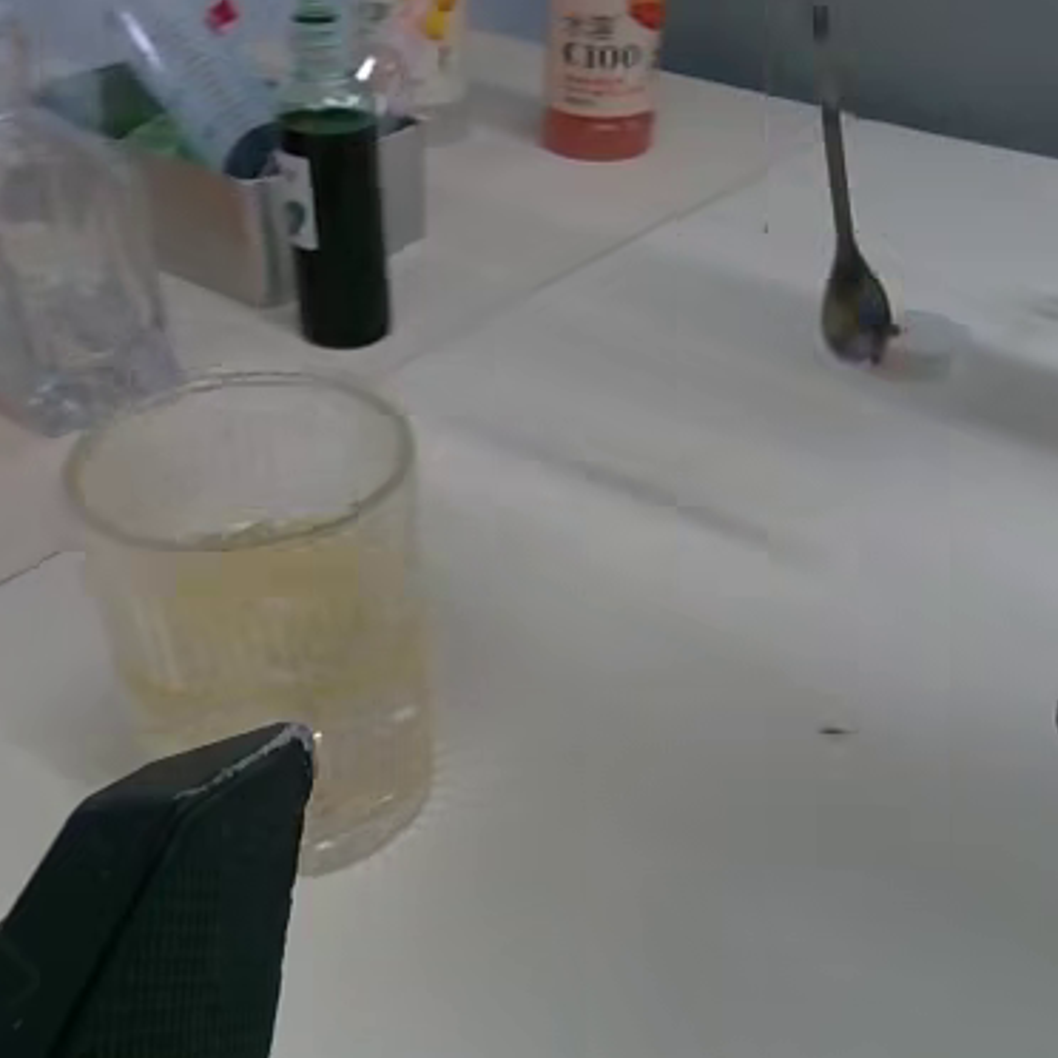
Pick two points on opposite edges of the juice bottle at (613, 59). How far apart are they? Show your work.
Physical size ≈ 5.9 cm
Edge pixels: (551, 56), (659, 62)
Apparent size = √((659 − 551)² + (62 − 56)²) = 108 px
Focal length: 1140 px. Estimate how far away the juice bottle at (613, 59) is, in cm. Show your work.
Depth = focal length × physical size ÷ apparent size = 1140 × 5.9 ÷ 108 = 62.3 cm
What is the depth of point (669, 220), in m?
0.569
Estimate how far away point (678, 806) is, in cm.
27.9
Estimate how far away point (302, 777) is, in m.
0.100
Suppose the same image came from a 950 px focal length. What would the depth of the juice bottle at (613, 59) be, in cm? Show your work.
Depth = focal length × physical size ÷ apparent size = 950 × 5.9 ÷ 108 = 51.9 cm
